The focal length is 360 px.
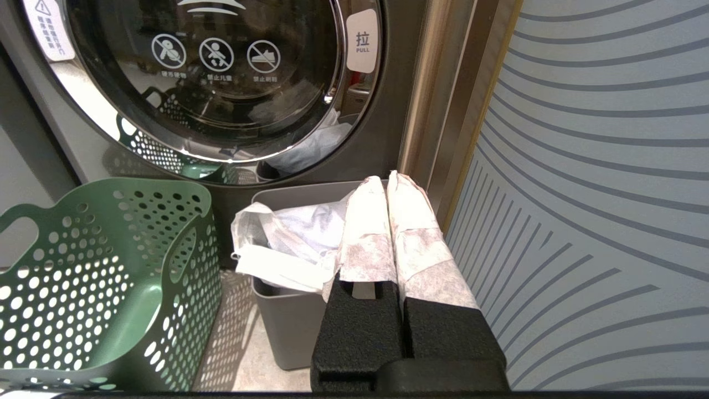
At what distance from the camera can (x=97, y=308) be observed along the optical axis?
74.8 cm

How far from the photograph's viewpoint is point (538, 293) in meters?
0.23

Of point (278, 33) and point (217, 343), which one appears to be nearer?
point (278, 33)

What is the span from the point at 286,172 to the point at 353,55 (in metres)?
0.26

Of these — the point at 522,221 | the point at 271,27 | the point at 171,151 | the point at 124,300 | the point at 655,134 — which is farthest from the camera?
the point at 124,300

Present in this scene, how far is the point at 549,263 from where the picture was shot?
0.22 meters

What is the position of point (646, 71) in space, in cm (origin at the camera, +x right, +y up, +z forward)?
(15.0, 6.6, 18.1)

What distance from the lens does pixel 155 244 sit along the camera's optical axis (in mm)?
827

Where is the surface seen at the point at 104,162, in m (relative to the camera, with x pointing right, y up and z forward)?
(-0.488, 0.073, 0.698)

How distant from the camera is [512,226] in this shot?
258mm

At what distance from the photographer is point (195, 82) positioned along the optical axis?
1.981ft

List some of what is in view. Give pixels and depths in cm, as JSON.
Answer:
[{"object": "grey bin", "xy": [288, 327], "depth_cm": 61.6}, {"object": "striped wall panel", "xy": [598, 182], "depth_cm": 19.1}]

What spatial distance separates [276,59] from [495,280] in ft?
1.61

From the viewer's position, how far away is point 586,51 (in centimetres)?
19.4

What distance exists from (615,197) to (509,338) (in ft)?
0.43

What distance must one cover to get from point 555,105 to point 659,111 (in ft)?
0.16

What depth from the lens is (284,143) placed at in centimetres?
69.0

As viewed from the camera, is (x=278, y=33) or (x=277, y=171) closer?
(x=278, y=33)
